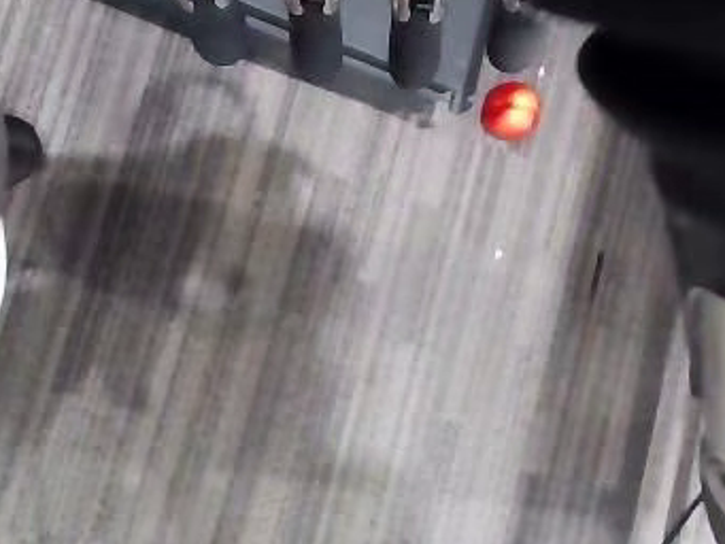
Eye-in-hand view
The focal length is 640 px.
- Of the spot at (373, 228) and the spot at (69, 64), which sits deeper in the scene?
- the spot at (373, 228)
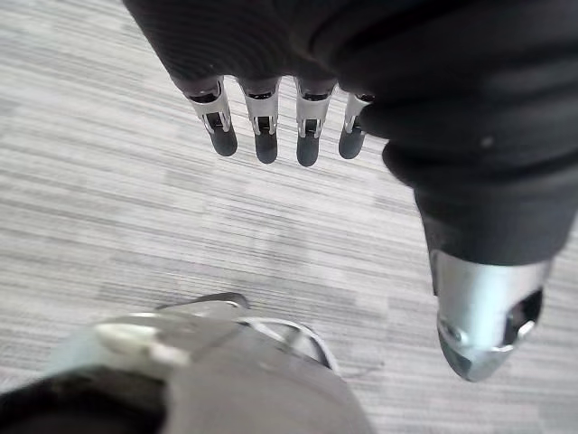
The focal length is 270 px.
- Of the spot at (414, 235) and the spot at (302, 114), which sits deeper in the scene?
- the spot at (414, 235)
